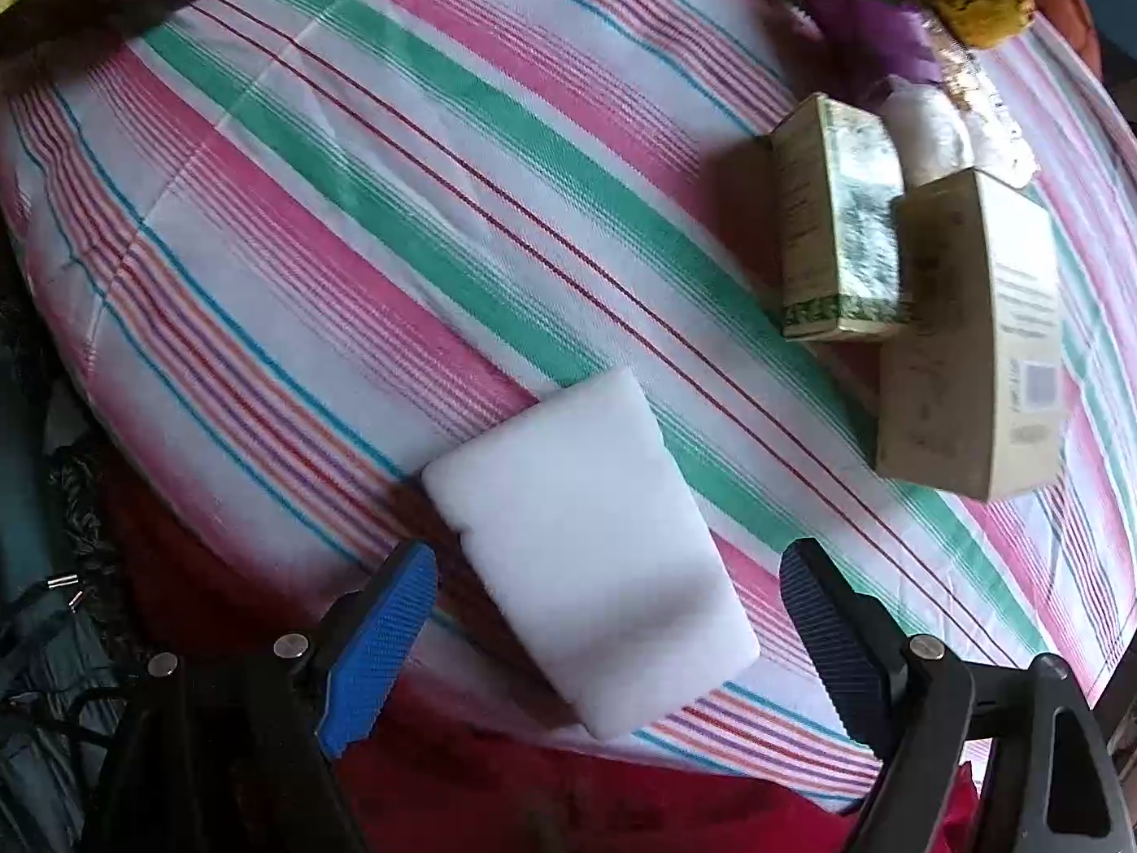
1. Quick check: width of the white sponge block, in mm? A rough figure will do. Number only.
60
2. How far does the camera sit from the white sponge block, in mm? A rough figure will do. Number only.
126
